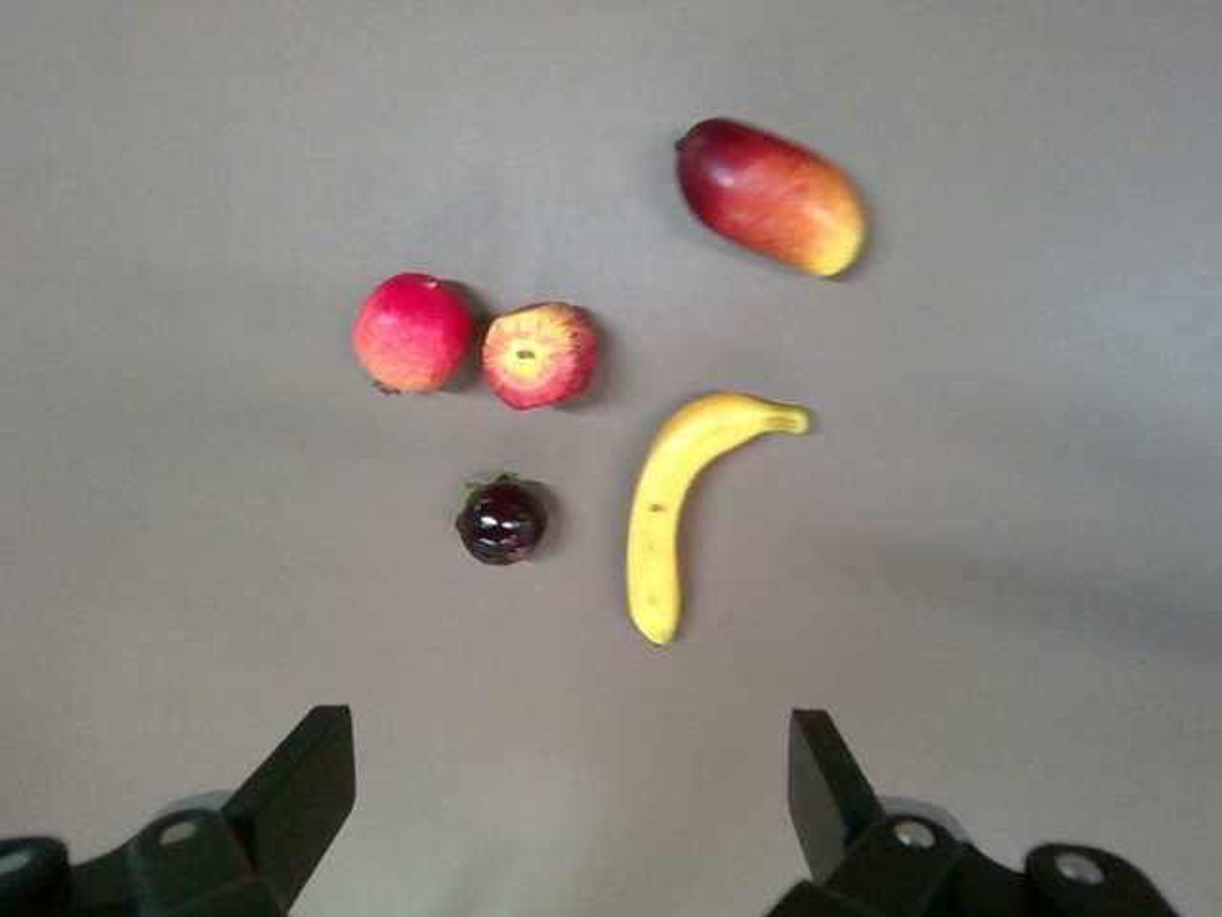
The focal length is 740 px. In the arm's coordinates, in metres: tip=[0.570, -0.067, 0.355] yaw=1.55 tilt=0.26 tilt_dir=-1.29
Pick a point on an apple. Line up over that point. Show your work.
Apple: pixel (541, 348)
Where the gripper would land: (732, 471)
Gap right in the image ≈ -0.112 m
Gap up in the image ≈ 0.086 m
Image right, in the arm's axes = (cos(yaw), sin(yaw)) = (cos(1.55), sin(1.55)) = (0.021, 1.000)
Image up, in the arm's axes = (-sin(yaw), cos(yaw)) = (-1.000, 0.021)
Move = gap right * image right + gap up * image up = -0.112 * (0.021, 1.000) + 0.086 * (-1.000, 0.021) = (-0.088, -0.110) m
Target = tip + move = (0.570, -0.067) + (-0.088, -0.110) = (0.482, -0.177) m
Length of the move = sqrt((-0.088)^2 + (-0.110)^2) = 0.141 m
Already lined up (within 0.02 m)? 0.141 >= 0.02, so no
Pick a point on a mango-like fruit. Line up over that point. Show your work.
Mango-like fruit: pixel (766, 191)
Where the gripper would land: (732, 471)
Gap right in the image ≈ 0.024 m
Gap up in the image ≈ 0.170 m
Image right, in the arm's axes = (cos(yaw), sin(yaw)) = (cos(1.55), sin(1.55)) = (0.021, 1.000)
Image up, in the arm's axes = (-sin(yaw), cos(yaw)) = (-1.000, 0.021)
Move = gap right * image right + gap up * image up = 0.024 * (0.021, 1.000) + 0.170 * (-1.000, 0.021) = (-0.169, 0.028) m
Target = tip + move = (0.570, -0.067) + (-0.169, 0.028) = (0.401, -0.039) m
Length of the move = sqrt((-0.169)^2 + 0.028^2) = 0.171 m
Already lined up (within 0.02 m)? 0.171 >= 0.02, so no
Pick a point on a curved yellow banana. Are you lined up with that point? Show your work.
Curved yellow banana: pixel (707, 428)
Where the gripper would land: (732, 471)
Gap right in the image ≈ -0.013 m
Gap up in the image ≈ 0.033 m
Image right, in the arm's axes = (cos(yaw), sin(yaw)) = (cos(1.55), sin(1.55)) = (0.021, 1.000)
Image up, in the arm's axes = (-sin(yaw), cos(yaw)) = (-1.000, 0.021)
Move = gap right * image right + gap up * image up = -0.013 * (0.021, 1.000) + 0.033 * (-1.000, 0.021) = (-0.033, -0.012) m
Target = tip + move = (0.570, -0.067) + (-0.033, -0.012) = (0.537, -0.079) m
Length of the move = sqrt((-0.033)^2 + (-0.012)^2) = 0.035 m
Lined up (within 0.02 m)? 0.035 >= 0.02, so no
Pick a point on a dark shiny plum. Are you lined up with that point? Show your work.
Dark shiny plum: pixel (503, 520)
Where the gripper would land: (732, 471)
Gap right in the image ≈ -0.150 m
Gap up in the image ≈ -0.030 m
Image right, in the arm's axes = (cos(yaw), sin(yaw)) = (cos(1.55), sin(1.55)) = (0.021, 1.000)
Image up, in the arm's axes = (-sin(yaw), cos(yaw)) = (-1.000, 0.021)
Move = gap right * image right + gap up * image up = -0.150 * (0.021, 1.000) + (-0.030) * (-1.000, 0.021) = (0.027, -0.151) m
Target = tip + move = (0.570, -0.067) + (0.027, -0.151) = (0.597, -0.218) m
Length of the move = sqrt(0.027^2 + (-0.151)^2) = 0.153 m
Lined up (within 0.02 m)? 0.153 >= 0.02, so no
